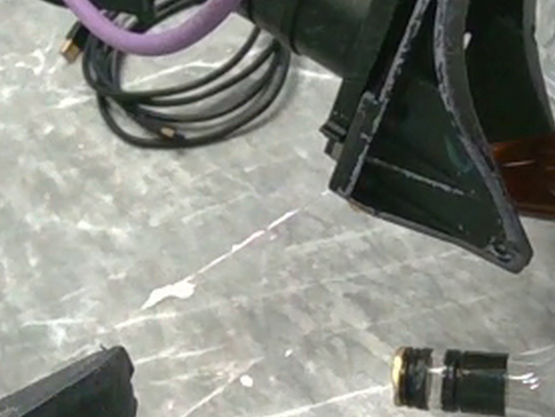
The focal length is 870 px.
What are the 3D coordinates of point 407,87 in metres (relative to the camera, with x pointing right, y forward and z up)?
(0.050, 0.331, 0.046)

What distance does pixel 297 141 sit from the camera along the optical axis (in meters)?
0.598

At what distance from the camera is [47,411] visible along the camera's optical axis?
4.77 inches

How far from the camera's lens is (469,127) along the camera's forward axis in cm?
32.9

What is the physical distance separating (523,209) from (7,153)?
425 mm

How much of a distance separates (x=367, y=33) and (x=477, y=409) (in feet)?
0.566

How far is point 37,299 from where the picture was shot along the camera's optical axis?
587 mm

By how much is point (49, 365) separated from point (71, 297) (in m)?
0.047

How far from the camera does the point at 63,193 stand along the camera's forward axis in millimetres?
631

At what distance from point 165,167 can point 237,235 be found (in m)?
0.083

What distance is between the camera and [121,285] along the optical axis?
57.3cm

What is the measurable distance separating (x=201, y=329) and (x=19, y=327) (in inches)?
4.88

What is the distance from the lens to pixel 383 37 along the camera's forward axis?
0.331m

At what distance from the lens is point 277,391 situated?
0.500 meters

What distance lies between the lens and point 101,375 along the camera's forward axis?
5.52 inches

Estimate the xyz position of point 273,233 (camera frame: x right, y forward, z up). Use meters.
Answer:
(-0.001, 0.561, -0.016)

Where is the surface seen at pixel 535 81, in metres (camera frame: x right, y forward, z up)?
(0.117, 0.385, 0.058)
